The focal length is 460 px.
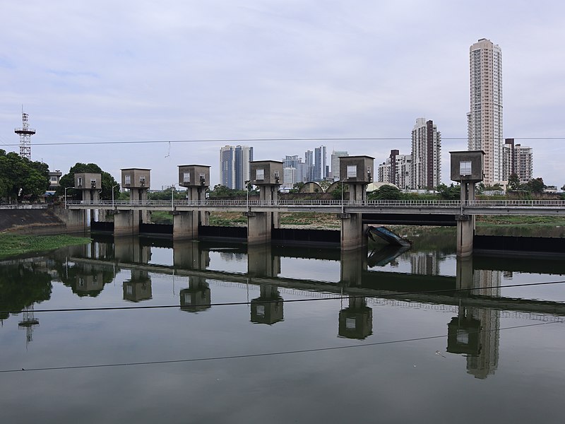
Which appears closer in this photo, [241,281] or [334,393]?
[334,393]

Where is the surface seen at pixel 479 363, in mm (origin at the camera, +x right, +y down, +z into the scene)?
(6755, 5202, 15820)

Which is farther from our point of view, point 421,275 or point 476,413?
point 421,275

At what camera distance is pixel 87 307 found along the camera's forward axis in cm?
2400

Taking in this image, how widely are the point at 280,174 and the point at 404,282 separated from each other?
2384cm

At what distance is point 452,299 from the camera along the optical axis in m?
25.9

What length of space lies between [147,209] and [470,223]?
1504 inches

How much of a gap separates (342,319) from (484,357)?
6.74 m

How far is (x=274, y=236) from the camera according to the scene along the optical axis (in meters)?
53.8

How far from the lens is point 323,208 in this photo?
4597 cm

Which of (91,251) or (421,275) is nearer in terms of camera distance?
(421,275)

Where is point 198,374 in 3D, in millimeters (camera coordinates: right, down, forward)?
(-2708, 5223, 14781)

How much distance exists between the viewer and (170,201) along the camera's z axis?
58656 mm

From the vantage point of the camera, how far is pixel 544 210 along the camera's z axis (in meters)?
35.8

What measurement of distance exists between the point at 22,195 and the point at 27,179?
6.21m

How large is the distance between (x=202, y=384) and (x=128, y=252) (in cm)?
3744

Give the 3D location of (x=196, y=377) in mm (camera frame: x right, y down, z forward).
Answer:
(-2724, 5235, 14625)

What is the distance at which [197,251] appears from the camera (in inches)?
1935

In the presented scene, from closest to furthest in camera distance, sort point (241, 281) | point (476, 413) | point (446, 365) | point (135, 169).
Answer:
point (476, 413) → point (446, 365) → point (241, 281) → point (135, 169)

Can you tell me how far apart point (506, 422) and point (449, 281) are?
2060cm

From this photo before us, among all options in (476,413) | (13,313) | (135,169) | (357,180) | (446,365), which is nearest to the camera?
(476,413)

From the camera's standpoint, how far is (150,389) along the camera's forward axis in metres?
13.7

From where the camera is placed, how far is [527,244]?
41531 mm
